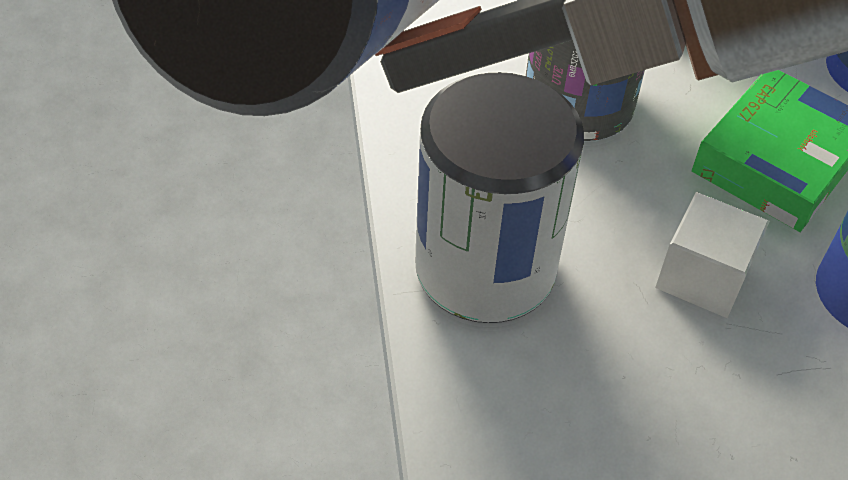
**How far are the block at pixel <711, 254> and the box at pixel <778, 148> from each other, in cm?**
The distance of the block at pixel <711, 254> from the box at pixel <778, 148> is about 10.0 cm.

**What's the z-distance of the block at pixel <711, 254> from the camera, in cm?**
From where the picture was taken, the block at pixel <711, 254> is about 55.0 cm away.

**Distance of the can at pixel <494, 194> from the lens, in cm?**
In this image, the depth of the can at pixel <494, 194> is roughly 48.5 cm.

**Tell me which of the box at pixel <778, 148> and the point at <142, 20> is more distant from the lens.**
Of the box at pixel <778, 148> and the point at <142, 20>, the one farther from the camera is the box at pixel <778, 148>.

